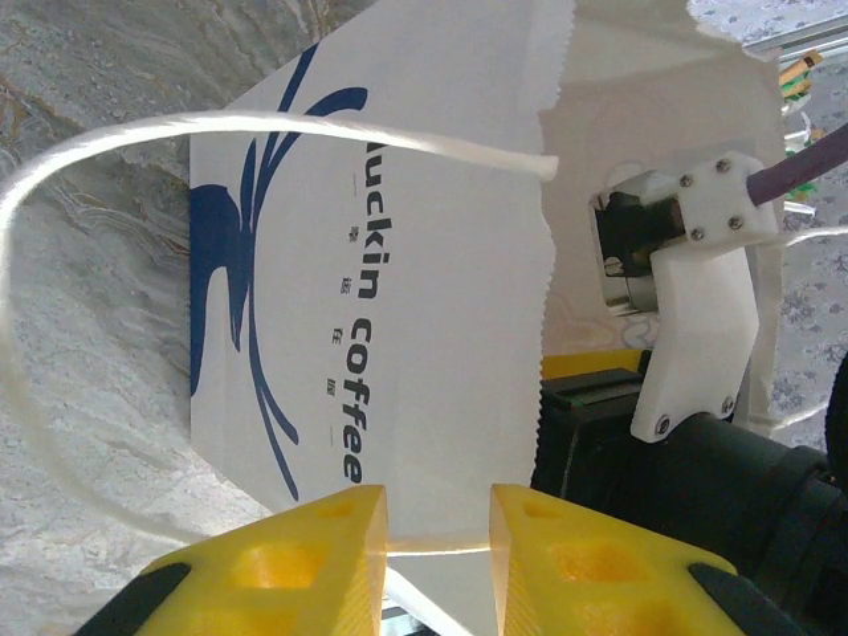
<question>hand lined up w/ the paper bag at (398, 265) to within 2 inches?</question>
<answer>yes</answer>
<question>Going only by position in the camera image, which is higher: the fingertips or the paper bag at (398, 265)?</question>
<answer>the paper bag at (398, 265)</answer>
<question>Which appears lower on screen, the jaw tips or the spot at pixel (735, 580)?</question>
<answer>the spot at pixel (735, 580)</answer>
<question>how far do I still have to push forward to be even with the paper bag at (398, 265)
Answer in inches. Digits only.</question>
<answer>3.0</answer>
